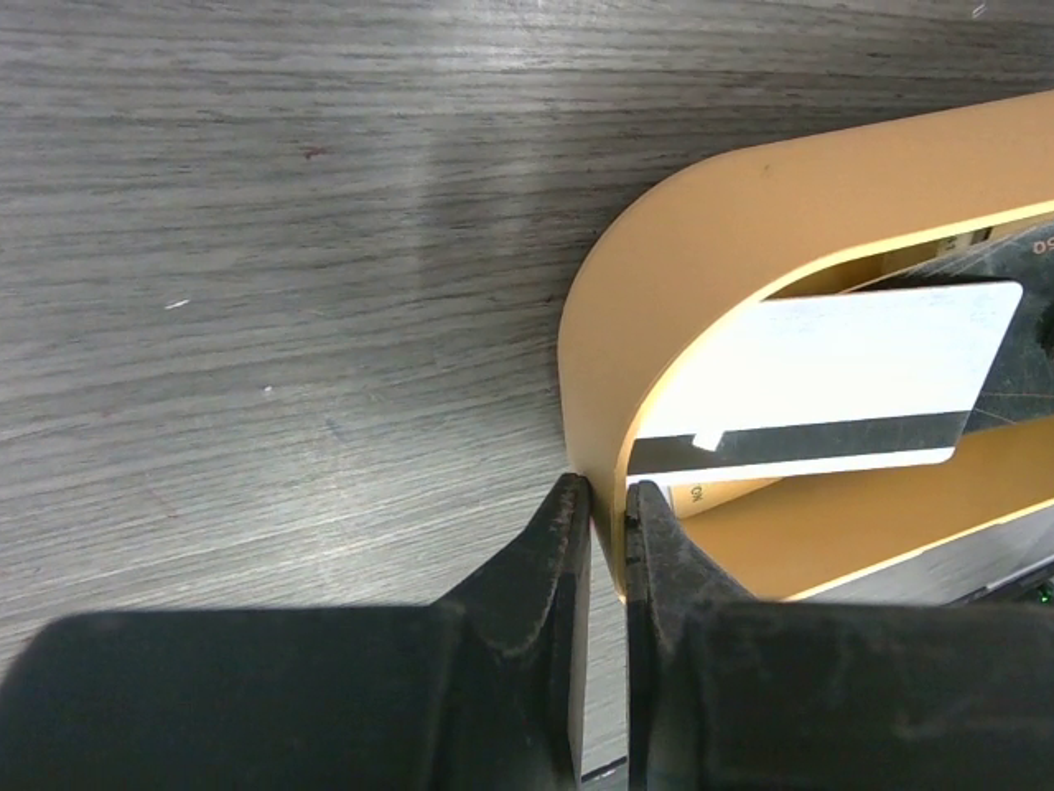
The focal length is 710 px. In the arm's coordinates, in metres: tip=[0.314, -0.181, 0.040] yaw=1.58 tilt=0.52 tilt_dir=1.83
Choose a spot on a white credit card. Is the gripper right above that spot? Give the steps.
White credit card: at (830, 386)
Spot straight below the gripper: (553, 417)
Error right in the image ≈ 0.046 m
Error up in the image ≈ 0.018 m
Image right, in the arm's axes = (cos(yaw), sin(yaw)) = (cos(1.58), sin(1.58)) = (-0.009, 1.000)
Image up, in the arm's axes = (-sin(yaw), cos(yaw)) = (-1.000, -0.009)
Move = error right × image right + error up × image up = 0.046 × (-0.009, 1.000) + 0.018 × (-1.000, -0.009) = (-0.018, 0.046) m
Target = tip + move = (0.314, -0.181) + (-0.018, 0.046) = (0.296, -0.135) m
Length of the move = √((-0.018)² + 0.046²) = 0.049 m
Lined up (within 0.02 m)? 0.049 ≥ 0.02, so no
